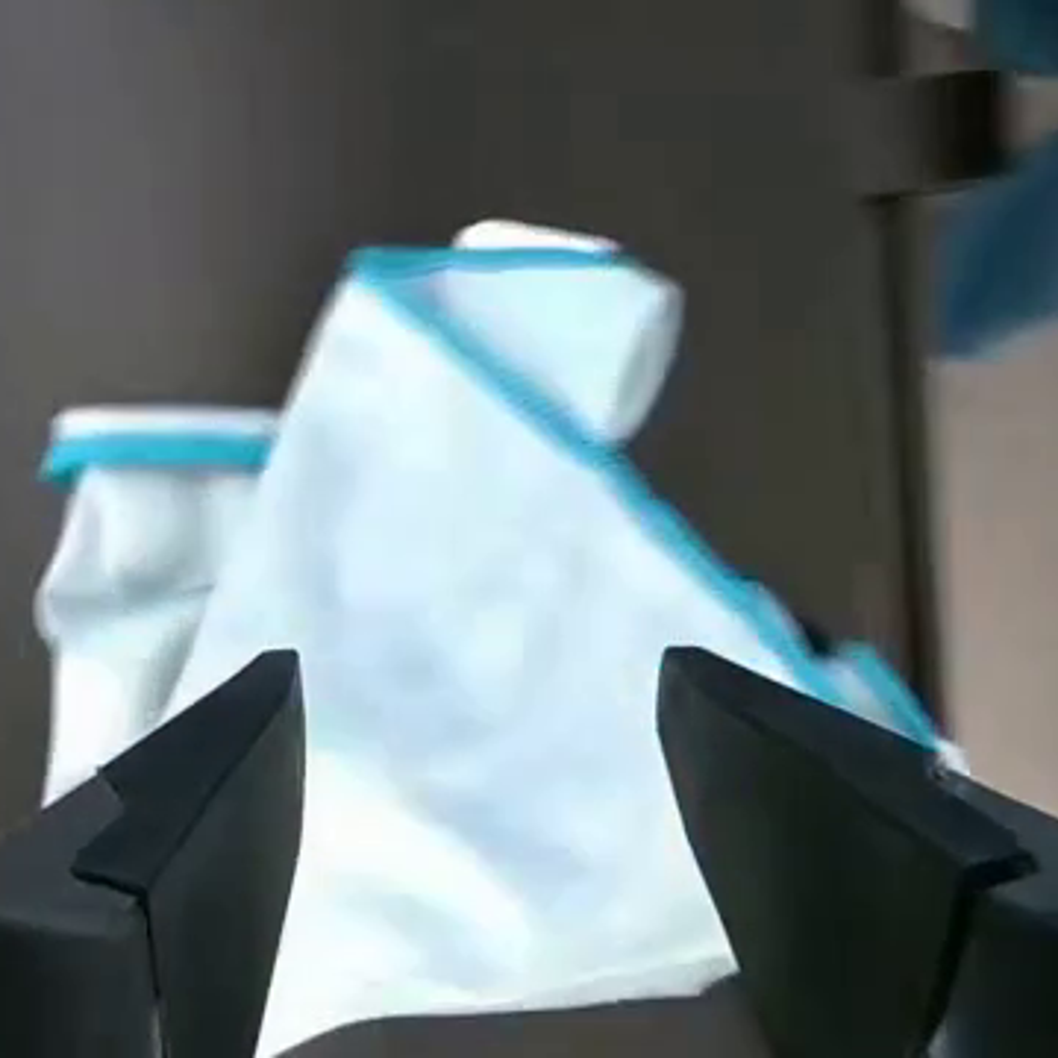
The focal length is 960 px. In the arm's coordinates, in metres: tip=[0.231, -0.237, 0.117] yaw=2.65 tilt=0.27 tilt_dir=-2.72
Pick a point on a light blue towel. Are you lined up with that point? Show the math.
Light blue towel: pixel (468, 677)
Where the gripper would land: (372, 581)
Gap right in the picture: about 0.018 m
Gap up in the picture: about -0.020 m
Picture right, in the arm's axes = (cos(yaw), sin(yaw)) = (cos(2.65), sin(2.65)) = (-0.882, 0.472)
Picture up, in the arm's axes = (-sin(yaw), cos(yaw)) = (-0.472, -0.882)
Move = gap right * picture right + gap up * picture up = 0.018 * (-0.882, 0.472) + (-0.020) * (-0.472, -0.882) = (-0.006, 0.026) m
Goal = tip + move = (0.231, -0.237) + (-0.006, 0.026) = (0.225, -0.211) m
Distance to move = sqrt((-0.006)^2 + 0.026^2) = 0.027 m
Lined up (within 0.02 m)? 0.027 >= 0.02, so no
